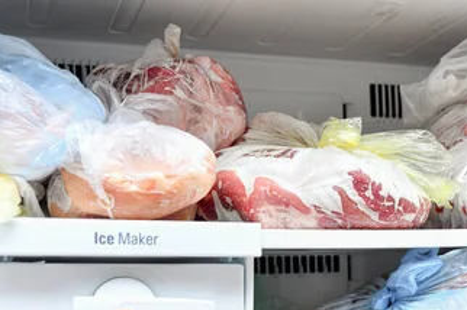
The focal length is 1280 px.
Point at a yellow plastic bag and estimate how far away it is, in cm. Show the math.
Location: (380, 145)
Edge pixels: (254, 123), (459, 186)
Apparent size = sqrt((459 - 254)**2 + (186 - 123)**2) = 214 px
Actual size ~ 19.8 cm
Distance from the camera = focal length * actual size / apparent size = 1280 * 19.8 / 214 = 118.4 cm
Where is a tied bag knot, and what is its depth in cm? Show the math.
Location: (408, 278)
Edge pixels: (372, 309), (437, 251)
Apparent size = sqrt((437 - 372)**2 + (309 - 251)**2) = 87 px
Actual size ~ 7.9 cm
Distance from the camera = focal length * actual size / apparent size = 1280 * 7.9 / 87 = 116.2 cm
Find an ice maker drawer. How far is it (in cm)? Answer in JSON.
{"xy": [81, 297], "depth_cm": 103.2}
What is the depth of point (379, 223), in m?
1.13
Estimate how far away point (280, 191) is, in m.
1.10
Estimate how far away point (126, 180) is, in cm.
102.2
